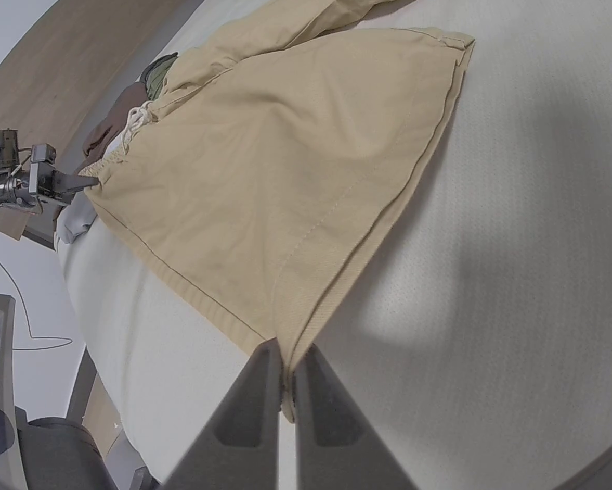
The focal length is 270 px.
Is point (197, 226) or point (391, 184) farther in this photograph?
point (197, 226)

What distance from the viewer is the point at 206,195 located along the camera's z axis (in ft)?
0.66

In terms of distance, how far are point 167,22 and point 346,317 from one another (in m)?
1.40

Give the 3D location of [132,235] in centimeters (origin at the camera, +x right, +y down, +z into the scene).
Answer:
(-17.5, -0.5, 24.2)

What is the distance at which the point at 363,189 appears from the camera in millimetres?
122

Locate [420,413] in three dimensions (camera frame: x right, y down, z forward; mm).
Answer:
(46, 68, 98)

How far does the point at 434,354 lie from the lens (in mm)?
103

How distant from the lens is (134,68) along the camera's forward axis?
823 millimetres

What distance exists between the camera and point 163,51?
29.69 inches

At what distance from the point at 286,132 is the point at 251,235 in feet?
0.24

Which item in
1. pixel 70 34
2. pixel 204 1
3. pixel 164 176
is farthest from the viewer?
pixel 204 1

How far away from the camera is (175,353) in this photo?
0.598 ft

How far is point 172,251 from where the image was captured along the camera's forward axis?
19.5 centimetres

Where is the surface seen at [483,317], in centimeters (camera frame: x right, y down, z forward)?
(7.0, 3.0, 9.7)

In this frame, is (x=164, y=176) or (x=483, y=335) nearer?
(x=483, y=335)

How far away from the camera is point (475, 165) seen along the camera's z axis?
0.374 ft

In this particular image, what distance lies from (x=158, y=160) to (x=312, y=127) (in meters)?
0.22

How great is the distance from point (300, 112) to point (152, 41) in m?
1.21

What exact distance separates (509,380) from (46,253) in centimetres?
120.7

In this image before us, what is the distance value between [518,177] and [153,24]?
136.4 centimetres

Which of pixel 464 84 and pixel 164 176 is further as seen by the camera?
pixel 164 176

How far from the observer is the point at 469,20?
131 mm

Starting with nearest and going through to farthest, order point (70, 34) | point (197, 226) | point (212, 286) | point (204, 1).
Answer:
point (212, 286) → point (197, 226) → point (70, 34) → point (204, 1)
